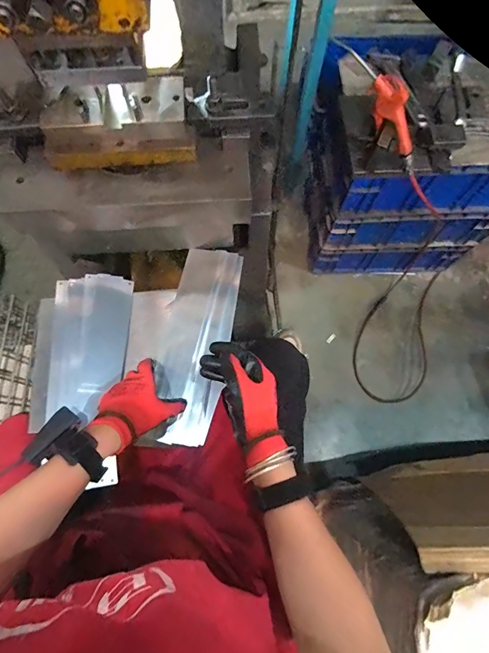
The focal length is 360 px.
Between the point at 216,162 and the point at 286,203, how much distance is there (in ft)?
2.548

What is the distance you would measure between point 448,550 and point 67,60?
0.733m

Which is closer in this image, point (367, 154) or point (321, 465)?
point (367, 154)

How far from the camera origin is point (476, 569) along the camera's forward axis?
0.432 m

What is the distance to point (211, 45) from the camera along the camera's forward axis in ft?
1.691

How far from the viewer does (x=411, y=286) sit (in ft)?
3.918

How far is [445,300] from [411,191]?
1.711 ft

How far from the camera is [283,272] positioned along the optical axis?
1252 mm

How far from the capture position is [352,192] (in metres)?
0.797

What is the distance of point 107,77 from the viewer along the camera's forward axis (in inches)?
15.75

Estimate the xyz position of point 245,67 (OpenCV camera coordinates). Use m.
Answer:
(0.001, -0.527, 0.725)

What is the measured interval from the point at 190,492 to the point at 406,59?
93.9 cm

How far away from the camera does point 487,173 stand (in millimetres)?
749

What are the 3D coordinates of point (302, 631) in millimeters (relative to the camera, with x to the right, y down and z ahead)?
(51, 270, 315)

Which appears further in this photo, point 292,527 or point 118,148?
point 118,148

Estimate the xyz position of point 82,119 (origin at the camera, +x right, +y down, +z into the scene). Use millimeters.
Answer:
(-203, -261, 448)

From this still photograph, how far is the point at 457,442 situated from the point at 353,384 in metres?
0.334

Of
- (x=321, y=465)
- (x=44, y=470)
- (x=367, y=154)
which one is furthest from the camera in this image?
(x=321, y=465)

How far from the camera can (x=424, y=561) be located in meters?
0.443

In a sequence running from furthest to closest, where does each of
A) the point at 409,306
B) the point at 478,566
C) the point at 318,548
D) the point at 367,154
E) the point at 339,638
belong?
the point at 409,306 > the point at 367,154 > the point at 478,566 > the point at 318,548 > the point at 339,638

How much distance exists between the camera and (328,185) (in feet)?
3.033

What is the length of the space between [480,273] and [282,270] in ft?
2.148

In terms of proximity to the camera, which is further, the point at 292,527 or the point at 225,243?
the point at 225,243
